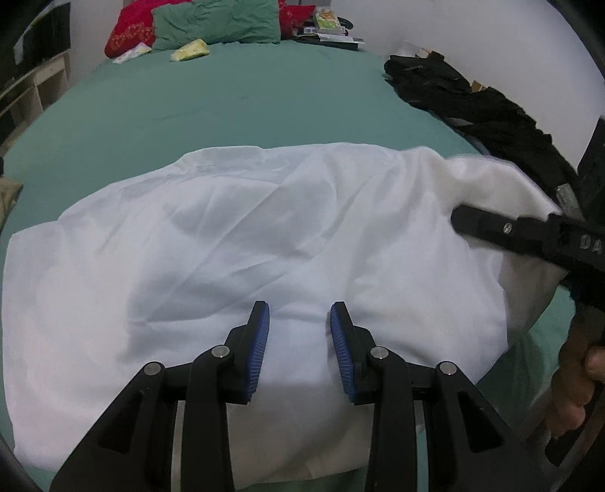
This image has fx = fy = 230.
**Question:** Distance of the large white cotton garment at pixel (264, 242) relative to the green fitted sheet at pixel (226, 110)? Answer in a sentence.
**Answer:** distance from the green fitted sheet at pixel (226, 110) to the large white cotton garment at pixel (264, 242) is roughly 0.228 m

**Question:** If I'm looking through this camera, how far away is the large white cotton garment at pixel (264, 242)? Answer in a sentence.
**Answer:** The large white cotton garment at pixel (264, 242) appears at a camera distance of 0.143 m.

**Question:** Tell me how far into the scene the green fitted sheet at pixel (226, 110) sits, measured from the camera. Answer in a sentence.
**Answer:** The image puts the green fitted sheet at pixel (226, 110) at a depth of 0.261 m.

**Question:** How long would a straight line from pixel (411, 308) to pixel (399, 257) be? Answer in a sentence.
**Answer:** Measured point to point, pixel (411, 308) and pixel (399, 257) are 0.035 m apart.

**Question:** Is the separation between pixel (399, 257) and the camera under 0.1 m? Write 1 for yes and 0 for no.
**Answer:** 0

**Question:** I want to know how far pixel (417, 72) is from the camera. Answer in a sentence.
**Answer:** The range from the camera to pixel (417, 72) is 0.416 m.

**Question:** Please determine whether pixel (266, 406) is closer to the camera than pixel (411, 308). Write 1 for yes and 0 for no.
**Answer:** 1

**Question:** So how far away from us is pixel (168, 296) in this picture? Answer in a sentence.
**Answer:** The estimated depth of pixel (168, 296) from the camera is 0.116 m.

